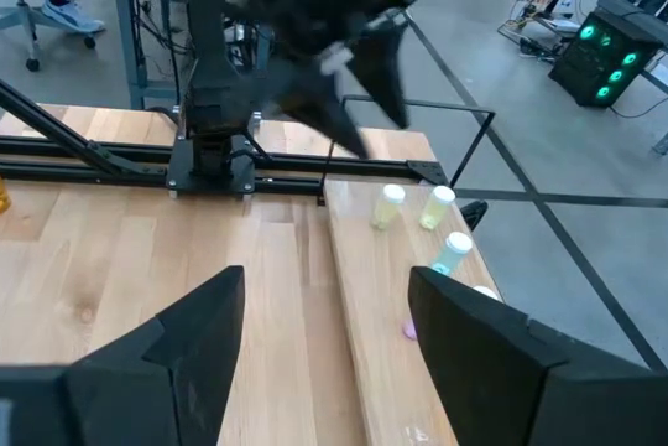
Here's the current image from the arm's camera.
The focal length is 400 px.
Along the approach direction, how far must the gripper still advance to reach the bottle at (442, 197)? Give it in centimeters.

38.5 centimeters

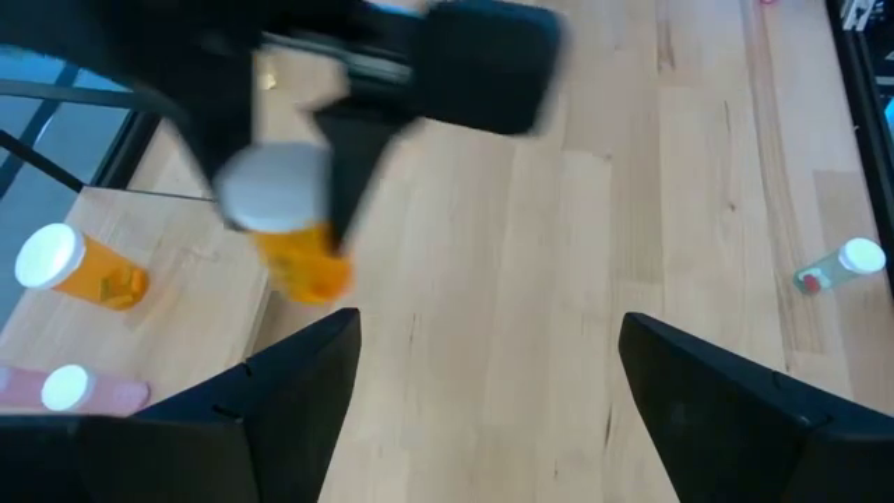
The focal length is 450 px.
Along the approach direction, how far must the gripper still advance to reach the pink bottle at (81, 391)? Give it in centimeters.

12.8 centimeters

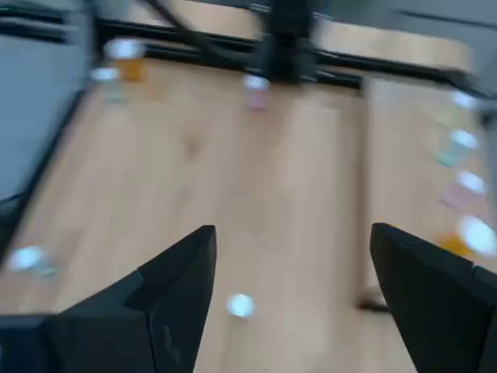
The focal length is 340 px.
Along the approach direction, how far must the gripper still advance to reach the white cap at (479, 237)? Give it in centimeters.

26.4 centimeters

